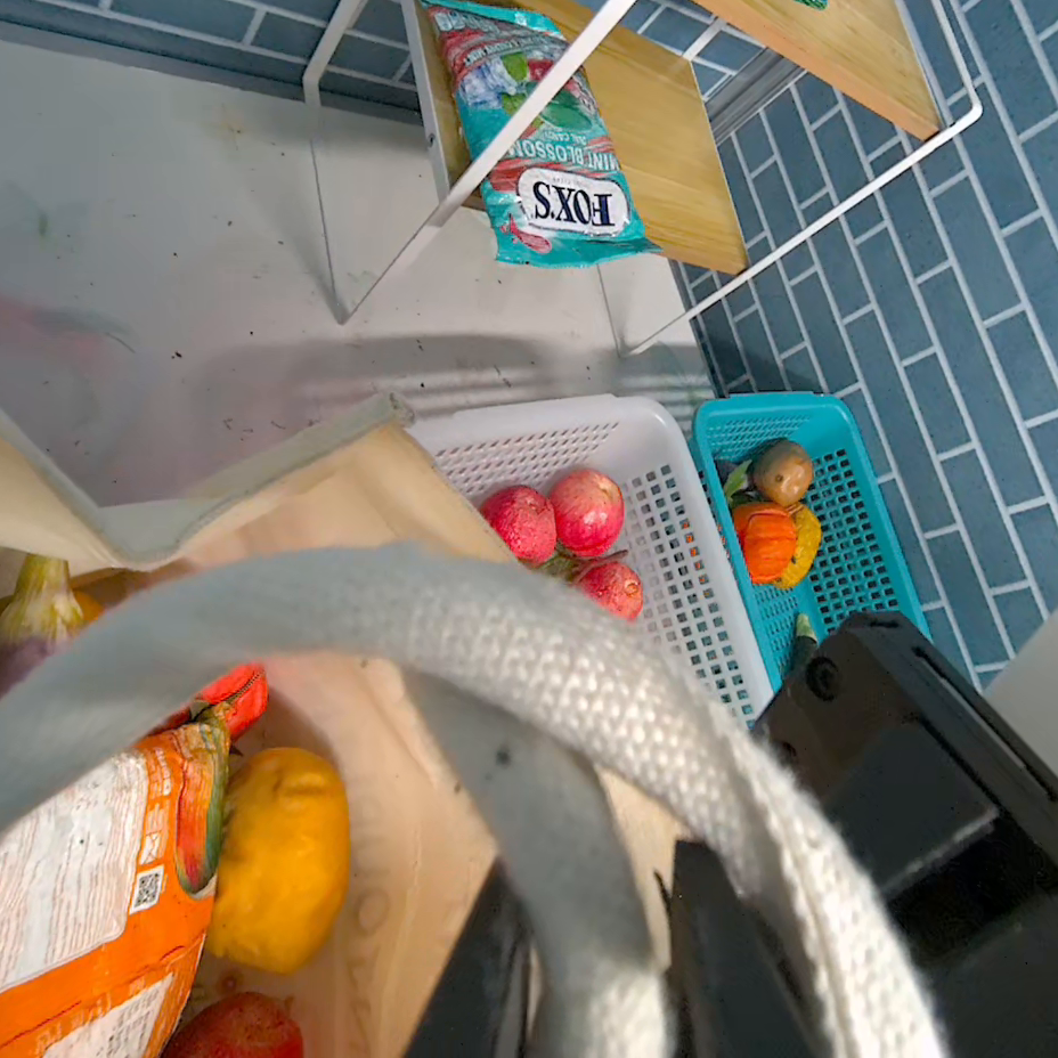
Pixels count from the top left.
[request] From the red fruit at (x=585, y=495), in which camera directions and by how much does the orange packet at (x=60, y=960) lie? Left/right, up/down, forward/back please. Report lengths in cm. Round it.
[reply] Left: 16 centimeters, down: 12 centimeters and back: 32 centimeters
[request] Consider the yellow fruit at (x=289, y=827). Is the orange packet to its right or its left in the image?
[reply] Left
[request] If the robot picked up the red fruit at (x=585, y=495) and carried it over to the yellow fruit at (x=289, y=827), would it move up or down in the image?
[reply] Down
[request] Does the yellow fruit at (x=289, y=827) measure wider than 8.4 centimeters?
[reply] No
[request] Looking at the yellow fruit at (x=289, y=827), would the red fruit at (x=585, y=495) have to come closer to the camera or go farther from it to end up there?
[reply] Closer
